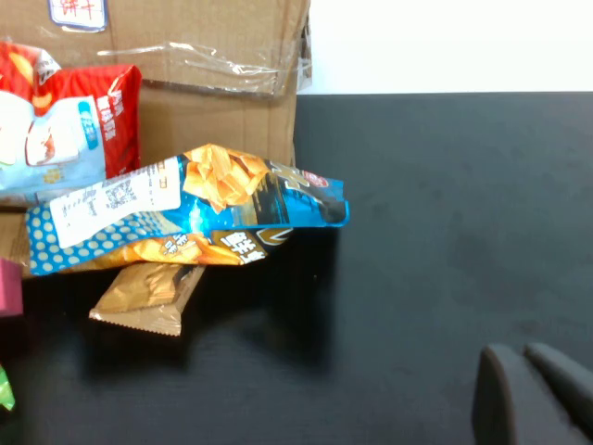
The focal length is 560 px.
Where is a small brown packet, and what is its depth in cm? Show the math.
Position in the image: (146, 297)
Endpoints: (139, 328), (152, 264)
Apparent span = √((152 - 139)² + (328 - 264)²) = 65 px
Physical span ≈ 4.3 cm
Depth = focal length · physical span / apparent span = 560 · 4.3 / 65 = 37.0 cm
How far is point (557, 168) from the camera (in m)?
0.529
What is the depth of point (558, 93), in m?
0.627
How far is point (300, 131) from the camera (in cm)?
54.9
